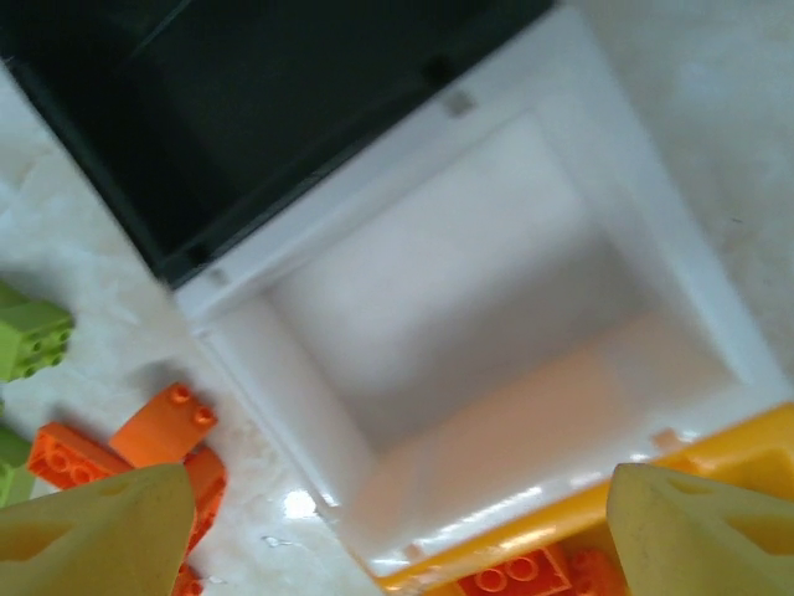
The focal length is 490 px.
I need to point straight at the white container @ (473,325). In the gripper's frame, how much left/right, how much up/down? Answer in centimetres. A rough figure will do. right: 3, down: 3
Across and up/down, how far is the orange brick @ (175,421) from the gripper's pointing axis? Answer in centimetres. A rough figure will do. left: 11, down: 9
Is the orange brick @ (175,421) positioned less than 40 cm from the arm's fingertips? yes
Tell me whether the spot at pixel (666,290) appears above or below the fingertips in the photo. above
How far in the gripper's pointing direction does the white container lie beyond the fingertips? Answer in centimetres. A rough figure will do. 13
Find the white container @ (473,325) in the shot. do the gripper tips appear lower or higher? lower
